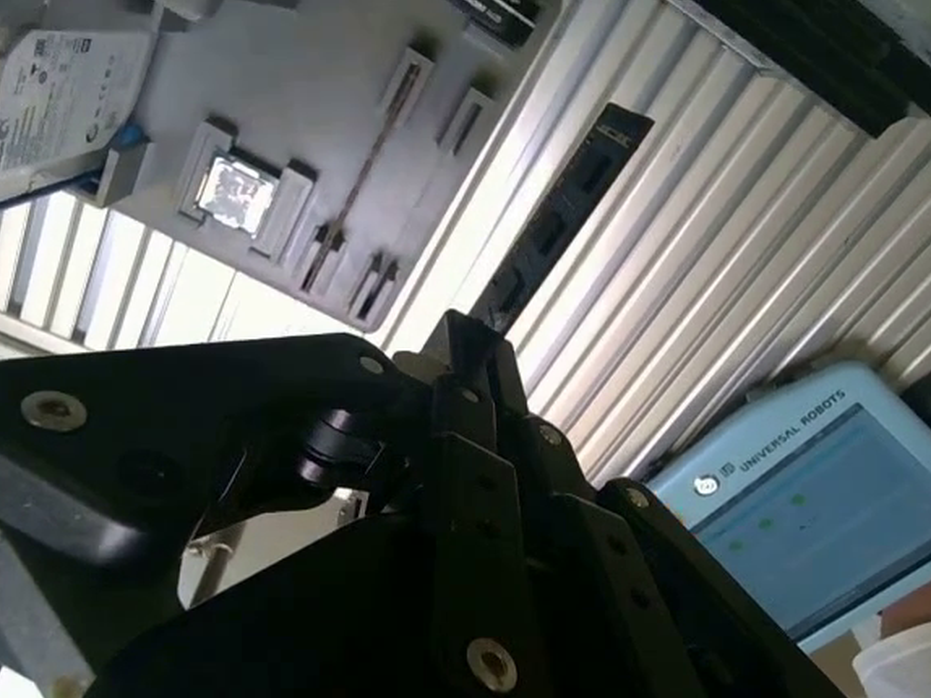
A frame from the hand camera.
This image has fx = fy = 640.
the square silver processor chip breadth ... 3.6 centimeters.
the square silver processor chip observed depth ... 34.9 centimeters.
